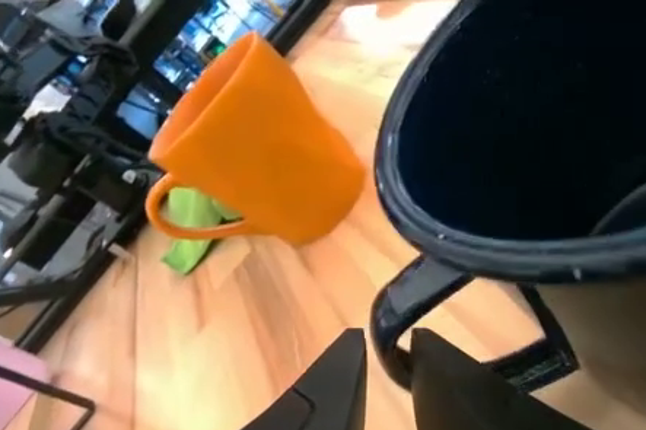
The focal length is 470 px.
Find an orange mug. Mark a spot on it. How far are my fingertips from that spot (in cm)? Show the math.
Where the fingertips would meet: pixel (396, 346), depth ≈ 10.9 cm
Orange mug: pixel (257, 139), depth ≈ 23.5 cm
Forward = object depth − fingertip depth = 23.5 − 10.9 = 12.6 cm
Right of the fingertips ≈ -5.6 cm
Down from the fingertips ≈ -8.1 cm
Straight-line distance = √(forward² + right² + down²) = √(12.6² + (-5.6)² + (-8.1)²) = 16.0 cm
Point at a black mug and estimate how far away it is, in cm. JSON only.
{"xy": [645, 161], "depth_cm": 14.4}
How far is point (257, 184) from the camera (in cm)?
25.1
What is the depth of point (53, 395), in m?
0.368
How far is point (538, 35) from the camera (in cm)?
12.1
